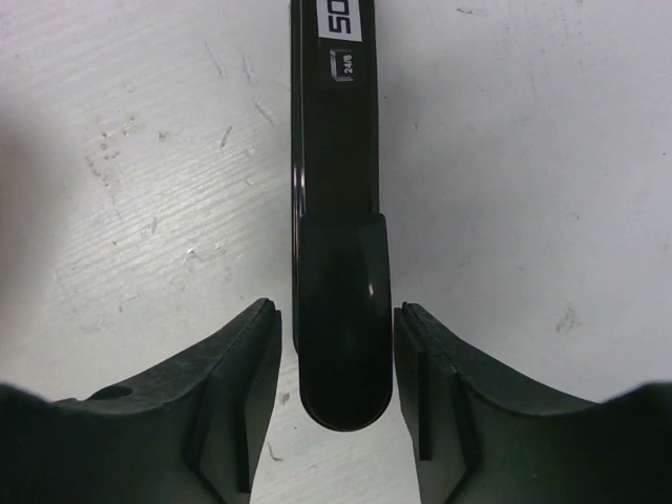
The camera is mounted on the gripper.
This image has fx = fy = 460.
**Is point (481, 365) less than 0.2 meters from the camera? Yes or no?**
Yes

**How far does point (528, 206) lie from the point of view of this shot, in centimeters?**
19.3 centimeters

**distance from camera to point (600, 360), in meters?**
0.208 meters

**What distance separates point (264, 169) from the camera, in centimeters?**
18.4 centimeters

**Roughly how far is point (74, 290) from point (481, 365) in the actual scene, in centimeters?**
16.9 centimeters

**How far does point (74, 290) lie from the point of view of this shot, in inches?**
7.4 inches

